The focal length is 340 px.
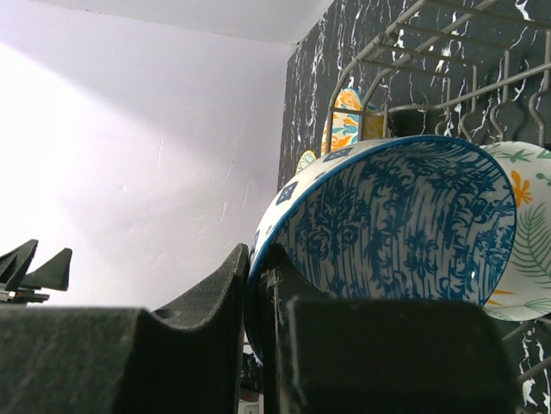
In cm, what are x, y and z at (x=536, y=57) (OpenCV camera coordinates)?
(17.6, -10.3, 22.6)

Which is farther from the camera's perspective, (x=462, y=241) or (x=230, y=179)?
(x=230, y=179)

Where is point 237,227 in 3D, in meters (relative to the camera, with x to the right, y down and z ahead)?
(-0.113, 0.049, 0.984)

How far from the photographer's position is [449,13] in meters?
0.311

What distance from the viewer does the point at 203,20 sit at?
81.5cm

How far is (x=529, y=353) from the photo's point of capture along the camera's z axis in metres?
0.217

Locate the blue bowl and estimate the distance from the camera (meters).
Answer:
(405, 224), 0.175 meters

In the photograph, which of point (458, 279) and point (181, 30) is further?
point (181, 30)

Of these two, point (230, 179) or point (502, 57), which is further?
point (230, 179)

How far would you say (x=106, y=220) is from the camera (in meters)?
0.904

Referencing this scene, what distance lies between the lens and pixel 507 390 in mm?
29

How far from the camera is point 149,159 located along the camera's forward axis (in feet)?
2.959

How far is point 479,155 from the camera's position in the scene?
142 mm

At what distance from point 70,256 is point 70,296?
36.0 centimetres

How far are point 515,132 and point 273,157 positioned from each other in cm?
76.0

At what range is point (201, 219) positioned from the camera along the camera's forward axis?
0.958 m

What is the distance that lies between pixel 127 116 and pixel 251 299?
88.9cm

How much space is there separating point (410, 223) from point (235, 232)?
833 millimetres
